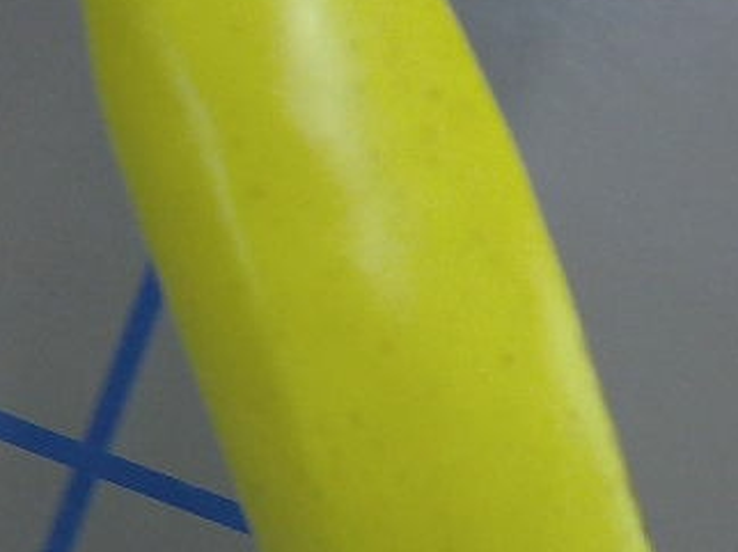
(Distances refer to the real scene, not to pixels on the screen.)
How long would a straight line from point (x=652, y=326) to point (x=461, y=170) be?
12.0 inches
How long would a straight line from point (x=438, y=351) to point (x=624, y=314) be?
12.1 inches
How long would a straight line from point (x=189, y=257) to point (x=590, y=420) be?
1.8 inches
What distance separates point (x=438, y=351) from the camera?
4.0 inches
Does point (x=507, y=466) fall at a range of less than 6 inches from the camera? Yes or no?
yes
What's the depth of point (x=590, y=420) in this frame?
4.3 inches
